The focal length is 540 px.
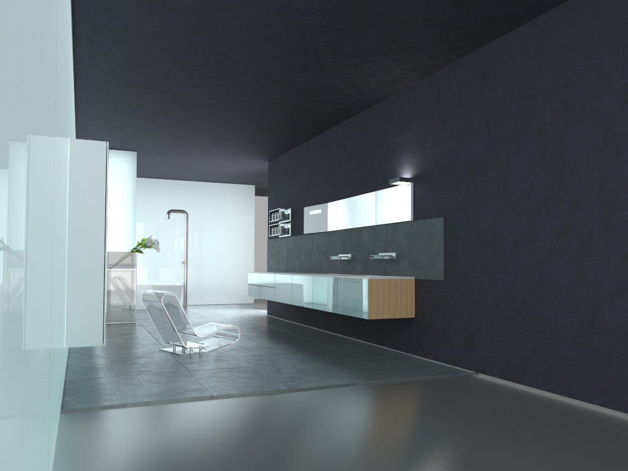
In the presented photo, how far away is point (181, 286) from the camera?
15181 millimetres

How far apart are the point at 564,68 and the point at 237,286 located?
42.9 ft

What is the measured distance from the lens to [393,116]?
8098 millimetres

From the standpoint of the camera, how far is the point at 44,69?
1.98 m

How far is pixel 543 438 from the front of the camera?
3.99m

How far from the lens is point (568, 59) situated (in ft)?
17.0

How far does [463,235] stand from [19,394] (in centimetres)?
582

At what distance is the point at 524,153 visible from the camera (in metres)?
5.69

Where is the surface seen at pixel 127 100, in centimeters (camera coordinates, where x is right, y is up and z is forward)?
(-290, 229, 846)

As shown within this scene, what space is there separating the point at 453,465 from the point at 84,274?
4.23 metres

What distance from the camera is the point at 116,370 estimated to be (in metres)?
6.35

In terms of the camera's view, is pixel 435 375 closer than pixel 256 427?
No

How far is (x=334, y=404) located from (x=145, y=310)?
1084 cm

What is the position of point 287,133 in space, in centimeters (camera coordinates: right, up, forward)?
(-50, 221, 1053)

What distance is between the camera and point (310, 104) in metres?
8.63

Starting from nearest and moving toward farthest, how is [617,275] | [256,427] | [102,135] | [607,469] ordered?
[607,469] < [256,427] < [617,275] < [102,135]

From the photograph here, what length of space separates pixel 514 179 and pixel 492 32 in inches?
64.2

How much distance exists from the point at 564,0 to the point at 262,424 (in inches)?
188

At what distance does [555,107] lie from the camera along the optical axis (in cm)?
532

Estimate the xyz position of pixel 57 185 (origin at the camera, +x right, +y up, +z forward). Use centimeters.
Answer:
(-151, 36, 321)

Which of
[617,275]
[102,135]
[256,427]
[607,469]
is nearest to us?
[607,469]

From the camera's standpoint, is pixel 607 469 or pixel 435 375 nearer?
pixel 607 469
